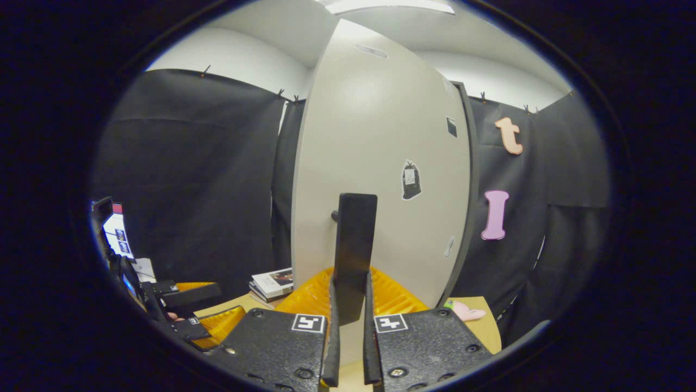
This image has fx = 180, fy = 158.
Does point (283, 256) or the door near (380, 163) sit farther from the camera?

It would be point (283, 256).

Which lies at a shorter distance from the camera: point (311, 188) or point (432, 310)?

I'd say point (432, 310).

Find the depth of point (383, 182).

Maybe 16.3 cm.

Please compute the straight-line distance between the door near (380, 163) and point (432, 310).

Close to 14.2 cm.

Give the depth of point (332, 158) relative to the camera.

It's about 14.4 cm away.

